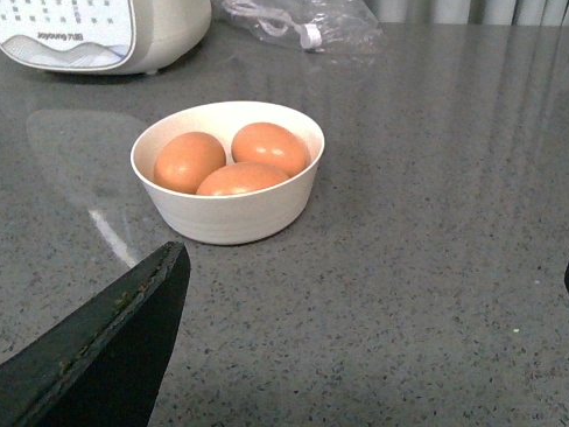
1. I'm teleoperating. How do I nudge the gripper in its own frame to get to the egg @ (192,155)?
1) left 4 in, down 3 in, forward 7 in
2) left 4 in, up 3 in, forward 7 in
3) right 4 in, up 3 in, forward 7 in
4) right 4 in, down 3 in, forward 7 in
1)
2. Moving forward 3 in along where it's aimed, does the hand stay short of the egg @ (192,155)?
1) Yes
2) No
1)
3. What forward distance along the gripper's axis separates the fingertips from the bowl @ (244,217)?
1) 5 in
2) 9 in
1)
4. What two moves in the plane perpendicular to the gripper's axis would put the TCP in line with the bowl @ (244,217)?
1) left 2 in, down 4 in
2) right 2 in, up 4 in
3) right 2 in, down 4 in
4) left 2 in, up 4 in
1)
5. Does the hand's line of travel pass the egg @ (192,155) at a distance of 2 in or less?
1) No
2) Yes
1)
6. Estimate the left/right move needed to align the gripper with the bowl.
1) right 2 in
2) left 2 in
2)
